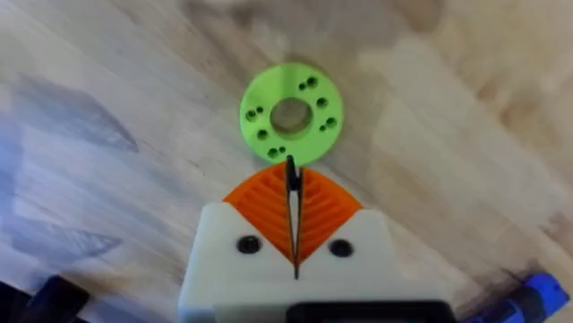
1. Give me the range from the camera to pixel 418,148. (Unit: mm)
About 319 millimetres
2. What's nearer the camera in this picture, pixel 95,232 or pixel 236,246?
Pixel 236,246
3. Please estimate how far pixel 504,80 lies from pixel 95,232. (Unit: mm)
About 421 millimetres
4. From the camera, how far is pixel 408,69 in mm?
About 287 millimetres
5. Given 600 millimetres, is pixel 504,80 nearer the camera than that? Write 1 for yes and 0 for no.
1
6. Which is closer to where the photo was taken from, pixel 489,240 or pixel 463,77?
Pixel 463,77
